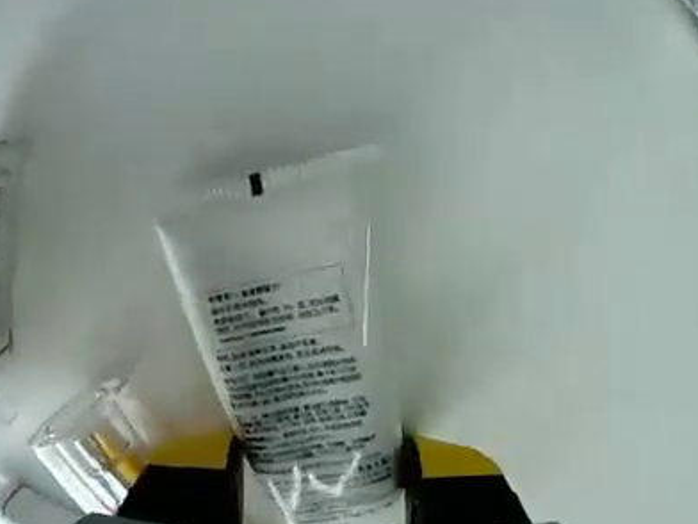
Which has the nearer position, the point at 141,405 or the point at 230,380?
the point at 230,380

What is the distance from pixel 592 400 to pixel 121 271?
178mm

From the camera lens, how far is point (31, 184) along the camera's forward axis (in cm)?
9.1

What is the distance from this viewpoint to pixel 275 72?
9.0 cm

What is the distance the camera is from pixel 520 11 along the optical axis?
3.49 inches

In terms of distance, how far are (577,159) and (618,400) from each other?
0.341ft

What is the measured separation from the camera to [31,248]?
9.6cm

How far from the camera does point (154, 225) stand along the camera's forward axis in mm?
98

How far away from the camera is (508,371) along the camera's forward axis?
11.5 cm

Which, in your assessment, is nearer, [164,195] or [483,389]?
[164,195]

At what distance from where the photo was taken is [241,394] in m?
0.089

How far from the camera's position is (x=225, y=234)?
8.2cm

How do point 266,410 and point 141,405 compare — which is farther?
point 141,405

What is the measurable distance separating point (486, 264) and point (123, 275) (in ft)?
0.358

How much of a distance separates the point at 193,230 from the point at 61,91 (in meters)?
0.073

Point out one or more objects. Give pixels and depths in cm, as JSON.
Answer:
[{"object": "white bench", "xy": [561, 175], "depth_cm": 10.1}, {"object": "white tube", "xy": [285, 353], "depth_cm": 8.7}]

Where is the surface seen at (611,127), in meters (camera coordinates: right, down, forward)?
(0.089, -0.045, 0.098)

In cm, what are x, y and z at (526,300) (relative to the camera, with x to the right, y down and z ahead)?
(5.6, 1.2, 11.0)
